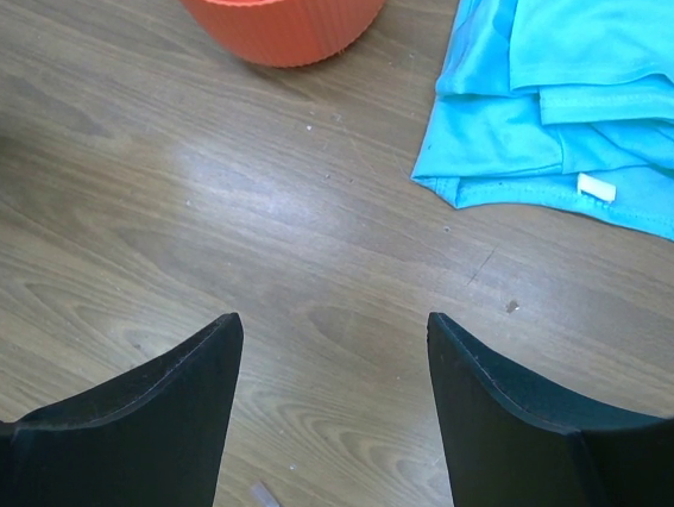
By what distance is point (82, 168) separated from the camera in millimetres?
362

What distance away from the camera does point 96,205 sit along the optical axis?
35.8 centimetres

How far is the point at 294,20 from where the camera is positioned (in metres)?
0.266

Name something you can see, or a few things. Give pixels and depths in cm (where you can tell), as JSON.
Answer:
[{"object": "tiny clear scrap", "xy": [268, 504]}, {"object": "tub", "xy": [283, 24], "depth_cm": 26.7}]

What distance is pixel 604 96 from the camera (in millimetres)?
285

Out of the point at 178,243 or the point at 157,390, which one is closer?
the point at 157,390

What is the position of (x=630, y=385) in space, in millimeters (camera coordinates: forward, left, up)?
(288, -187, -84)

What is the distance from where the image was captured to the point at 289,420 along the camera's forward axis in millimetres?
320

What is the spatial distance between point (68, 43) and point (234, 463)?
1.134ft

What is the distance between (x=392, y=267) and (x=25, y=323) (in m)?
0.282

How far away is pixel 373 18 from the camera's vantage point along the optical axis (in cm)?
33.6

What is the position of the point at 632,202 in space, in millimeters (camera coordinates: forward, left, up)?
(294, -192, 33)

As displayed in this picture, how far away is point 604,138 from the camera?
0.973ft

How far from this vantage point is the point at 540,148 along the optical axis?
0.984 ft

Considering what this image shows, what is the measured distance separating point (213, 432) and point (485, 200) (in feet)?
0.806

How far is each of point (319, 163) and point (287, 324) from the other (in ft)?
0.378

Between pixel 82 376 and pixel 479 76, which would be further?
pixel 82 376

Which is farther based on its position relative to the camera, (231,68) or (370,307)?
(231,68)
